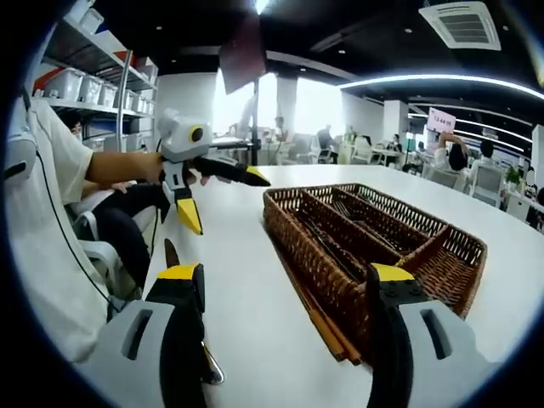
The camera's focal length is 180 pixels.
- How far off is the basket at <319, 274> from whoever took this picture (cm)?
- 16.4 cm
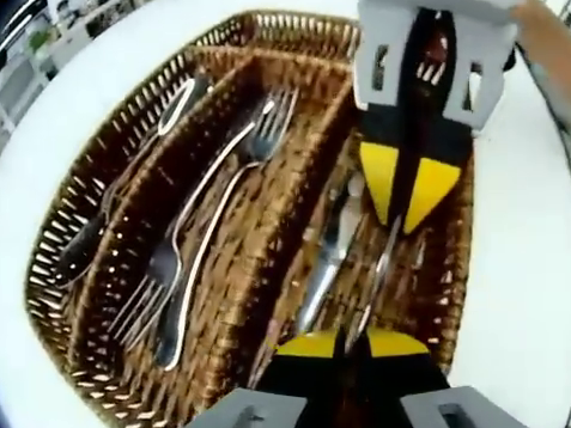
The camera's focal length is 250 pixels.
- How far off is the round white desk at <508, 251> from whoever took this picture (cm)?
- 13.4 cm
